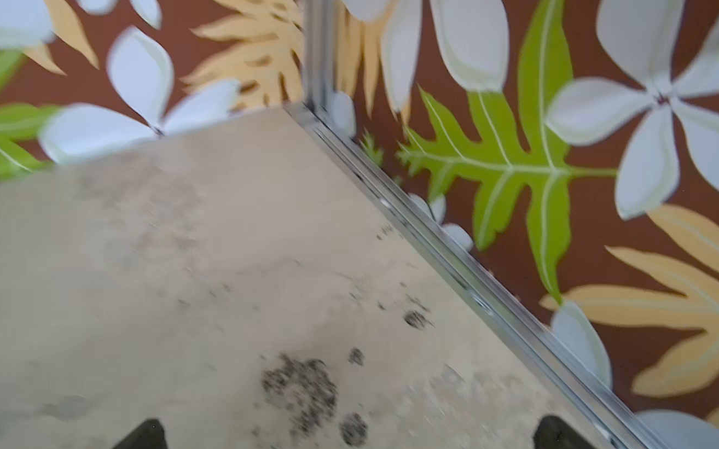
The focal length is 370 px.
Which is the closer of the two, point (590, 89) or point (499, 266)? point (590, 89)
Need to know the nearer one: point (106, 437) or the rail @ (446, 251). point (106, 437)
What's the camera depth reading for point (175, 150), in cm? 42.0
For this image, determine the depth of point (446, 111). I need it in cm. 37.6
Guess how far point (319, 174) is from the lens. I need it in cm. 41.6
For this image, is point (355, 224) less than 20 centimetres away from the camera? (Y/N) N
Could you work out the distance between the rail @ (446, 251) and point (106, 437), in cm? 32.0
